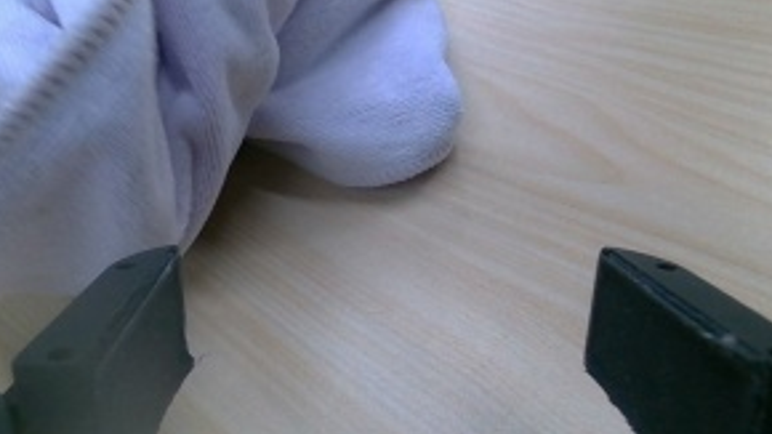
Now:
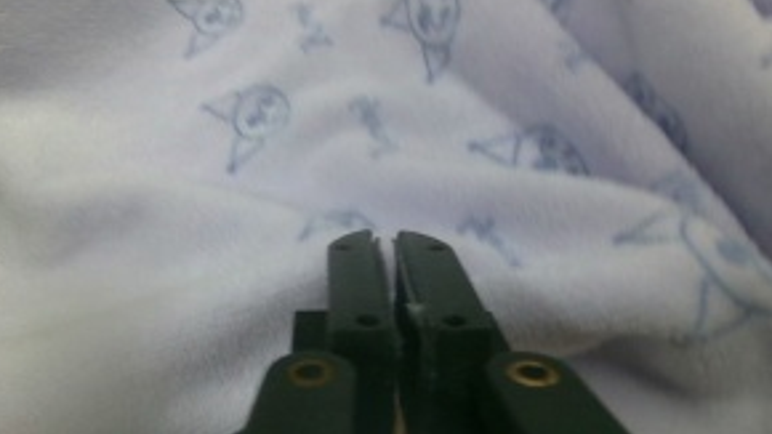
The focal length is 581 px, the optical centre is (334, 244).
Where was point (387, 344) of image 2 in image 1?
on the gripper
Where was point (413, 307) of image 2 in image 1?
on the gripper
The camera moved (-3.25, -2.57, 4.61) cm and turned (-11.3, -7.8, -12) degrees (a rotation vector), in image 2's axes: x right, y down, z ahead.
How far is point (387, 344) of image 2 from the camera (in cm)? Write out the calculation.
In image 1: it moves with the camera, so can't triangulate
Depth by eye: about 7.7 cm
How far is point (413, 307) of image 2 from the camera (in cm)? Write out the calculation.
In image 1: it moves with the camera, so can't triangulate
Depth by eye: about 8.3 cm
